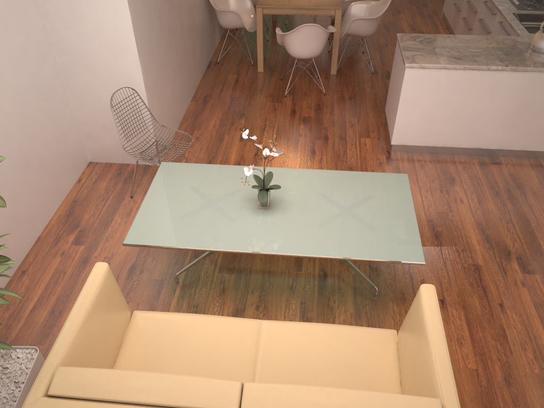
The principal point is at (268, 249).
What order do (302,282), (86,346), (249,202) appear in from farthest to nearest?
(302,282) → (249,202) → (86,346)

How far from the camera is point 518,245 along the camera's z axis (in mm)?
3720

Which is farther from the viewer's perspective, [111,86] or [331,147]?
[331,147]

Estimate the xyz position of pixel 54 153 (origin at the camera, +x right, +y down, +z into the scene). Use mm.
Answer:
(-1826, -817, 4001)

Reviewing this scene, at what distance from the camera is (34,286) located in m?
3.45

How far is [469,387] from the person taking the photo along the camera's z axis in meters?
2.82

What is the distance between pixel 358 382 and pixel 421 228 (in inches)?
74.7

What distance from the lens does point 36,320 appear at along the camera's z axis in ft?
10.6

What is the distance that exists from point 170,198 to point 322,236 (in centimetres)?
110

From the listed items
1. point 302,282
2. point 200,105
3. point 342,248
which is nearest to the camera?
point 342,248

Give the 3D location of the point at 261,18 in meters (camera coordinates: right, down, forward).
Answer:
(-0.08, -2.81, 5.70)

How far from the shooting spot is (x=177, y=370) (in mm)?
2448

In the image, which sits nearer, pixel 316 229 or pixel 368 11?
pixel 316 229

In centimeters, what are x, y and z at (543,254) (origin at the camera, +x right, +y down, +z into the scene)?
(214, 4, 364)

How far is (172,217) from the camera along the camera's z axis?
3.13m

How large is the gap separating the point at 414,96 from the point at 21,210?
3.48 metres

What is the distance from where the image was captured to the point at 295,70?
20.3ft

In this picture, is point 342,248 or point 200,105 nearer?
point 342,248

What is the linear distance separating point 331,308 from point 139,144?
2.48 meters

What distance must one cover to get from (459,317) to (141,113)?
10.3 feet

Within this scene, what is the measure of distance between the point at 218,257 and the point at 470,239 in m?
2.03

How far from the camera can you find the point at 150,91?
4.19 metres

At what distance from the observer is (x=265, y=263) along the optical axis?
3.60 meters
